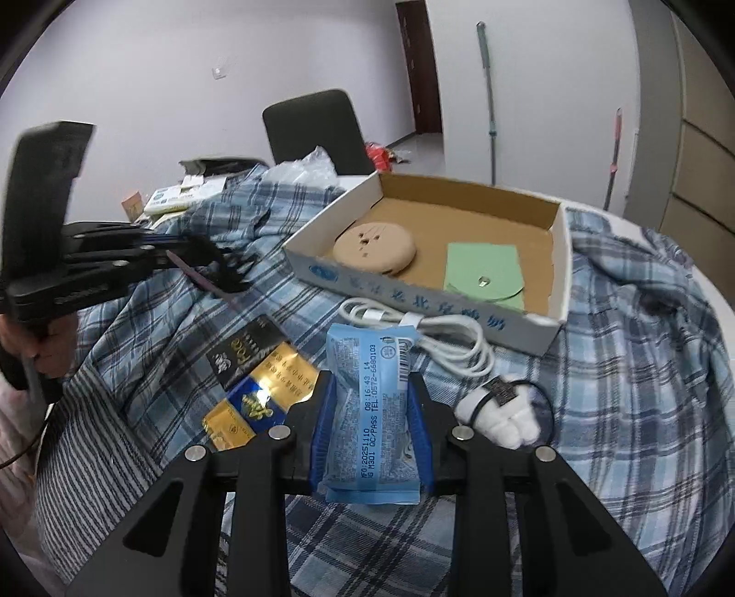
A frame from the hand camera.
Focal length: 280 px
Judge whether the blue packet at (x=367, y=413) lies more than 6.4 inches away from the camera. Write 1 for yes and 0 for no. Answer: 0
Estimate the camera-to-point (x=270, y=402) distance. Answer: 6.4 inches, roughly.
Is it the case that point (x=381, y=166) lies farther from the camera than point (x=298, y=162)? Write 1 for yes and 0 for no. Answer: 1
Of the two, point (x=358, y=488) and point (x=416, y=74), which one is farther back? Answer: Probably point (x=416, y=74).
